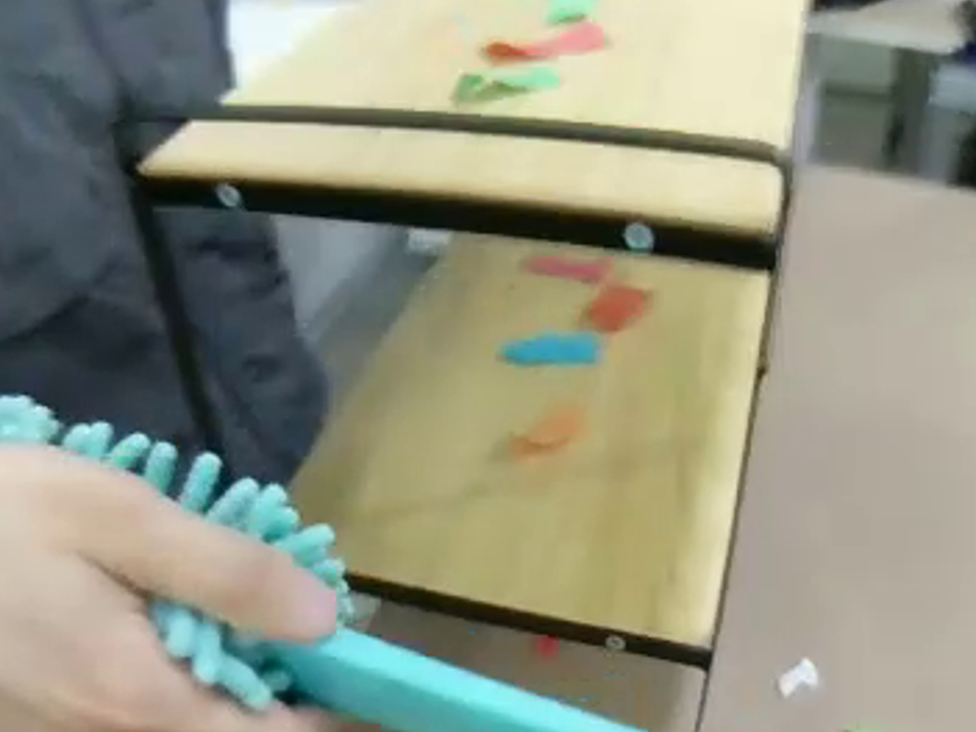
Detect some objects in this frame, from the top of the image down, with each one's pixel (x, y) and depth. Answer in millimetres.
red paper scrap: [585, 37], 371 mm
green paper scrap: [493, 84], 336 mm
red paper scrap: [615, 307], 545 mm
orange paper scrap: [560, 427], 475 mm

